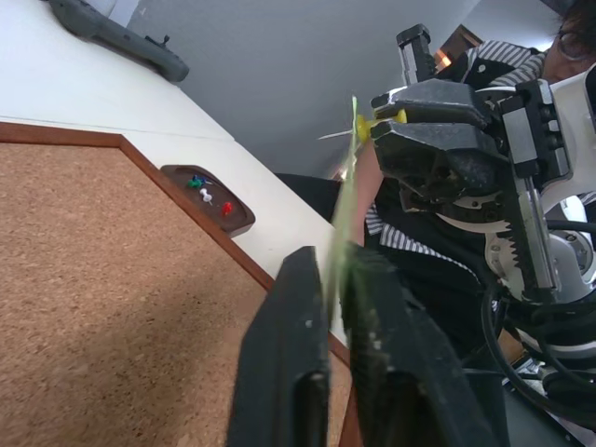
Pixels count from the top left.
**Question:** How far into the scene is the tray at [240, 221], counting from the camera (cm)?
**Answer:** 36.2 centimeters

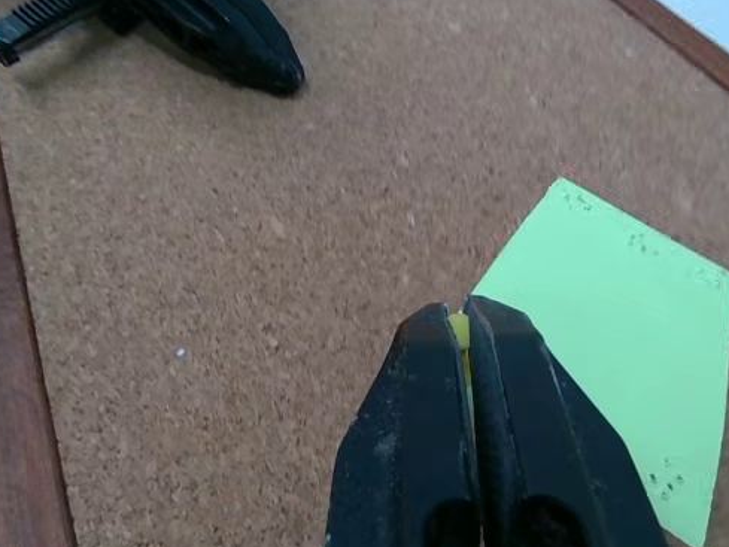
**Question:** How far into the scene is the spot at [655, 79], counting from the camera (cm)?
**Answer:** 23.2 centimeters

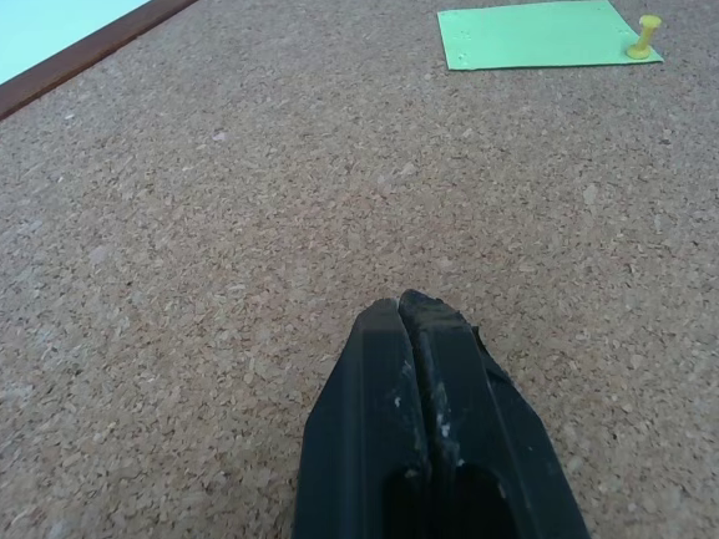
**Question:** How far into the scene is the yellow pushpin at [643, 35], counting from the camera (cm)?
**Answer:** 16.9 centimeters

